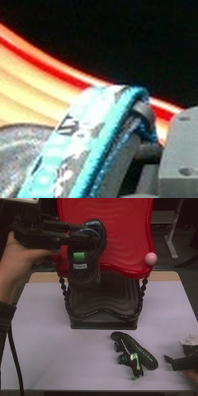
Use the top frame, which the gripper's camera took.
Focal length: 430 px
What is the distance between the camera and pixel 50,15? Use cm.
Depth: 159.9 cm.
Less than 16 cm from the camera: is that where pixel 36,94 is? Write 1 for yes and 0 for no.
0
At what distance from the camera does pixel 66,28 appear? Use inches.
Depth: 63.2 in.
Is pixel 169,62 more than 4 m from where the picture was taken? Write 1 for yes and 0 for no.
0
